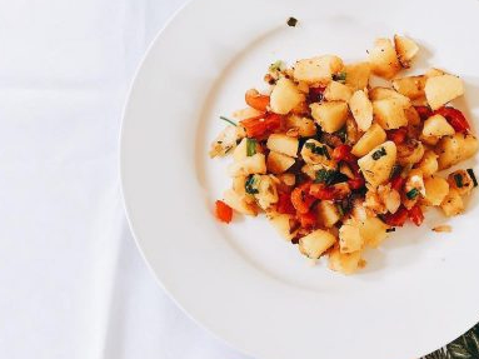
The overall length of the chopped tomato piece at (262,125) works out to 0.023 metres.
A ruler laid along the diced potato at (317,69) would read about 0.031 metres.
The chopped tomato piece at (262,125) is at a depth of 0.667 metres.
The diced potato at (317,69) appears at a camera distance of 0.671 metres.
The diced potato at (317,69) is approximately 0.016 metres in width.
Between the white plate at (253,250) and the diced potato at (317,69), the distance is 0.119 metres.
